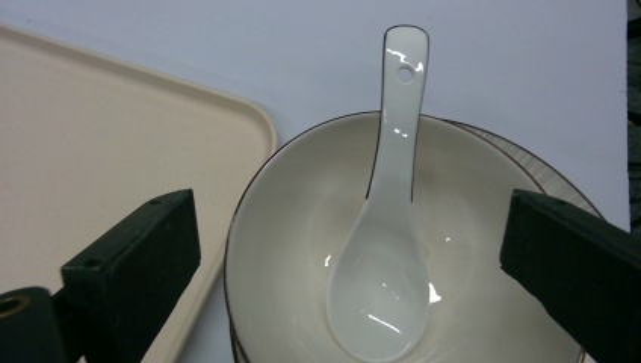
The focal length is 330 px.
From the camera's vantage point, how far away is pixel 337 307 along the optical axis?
0.139 m

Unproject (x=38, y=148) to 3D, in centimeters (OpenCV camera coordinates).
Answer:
(-17.4, -2.0, 20.1)

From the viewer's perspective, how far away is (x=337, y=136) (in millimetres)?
132

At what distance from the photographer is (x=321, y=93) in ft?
0.733

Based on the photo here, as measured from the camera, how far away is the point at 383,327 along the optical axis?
140 millimetres

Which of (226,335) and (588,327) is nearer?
(588,327)

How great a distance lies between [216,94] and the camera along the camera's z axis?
0.209 meters

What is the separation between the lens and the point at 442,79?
22.9cm

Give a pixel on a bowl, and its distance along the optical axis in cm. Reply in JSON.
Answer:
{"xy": [476, 236], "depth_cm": 13.9}

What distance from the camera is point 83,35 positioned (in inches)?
9.64

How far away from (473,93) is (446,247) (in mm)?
130

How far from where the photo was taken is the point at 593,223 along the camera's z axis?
0.072 metres

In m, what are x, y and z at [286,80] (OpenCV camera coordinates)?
(-0.023, -0.069, 0.228)

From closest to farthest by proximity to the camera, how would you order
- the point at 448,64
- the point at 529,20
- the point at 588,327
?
the point at 588,327 < the point at 448,64 < the point at 529,20

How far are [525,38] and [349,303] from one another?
0.240 meters

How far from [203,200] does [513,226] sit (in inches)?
6.11

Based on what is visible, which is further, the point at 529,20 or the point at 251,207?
the point at 529,20

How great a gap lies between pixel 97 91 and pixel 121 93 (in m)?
0.017
